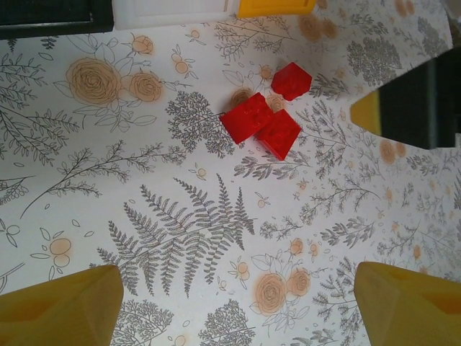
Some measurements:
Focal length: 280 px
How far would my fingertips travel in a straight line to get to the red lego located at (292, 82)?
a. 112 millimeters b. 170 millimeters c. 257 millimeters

c.

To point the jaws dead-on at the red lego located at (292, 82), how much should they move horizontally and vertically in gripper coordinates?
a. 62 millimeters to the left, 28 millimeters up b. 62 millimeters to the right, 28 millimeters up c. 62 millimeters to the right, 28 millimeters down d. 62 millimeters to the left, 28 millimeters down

b.

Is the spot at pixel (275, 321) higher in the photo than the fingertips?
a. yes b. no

b.

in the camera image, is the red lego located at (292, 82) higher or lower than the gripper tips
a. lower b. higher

b.

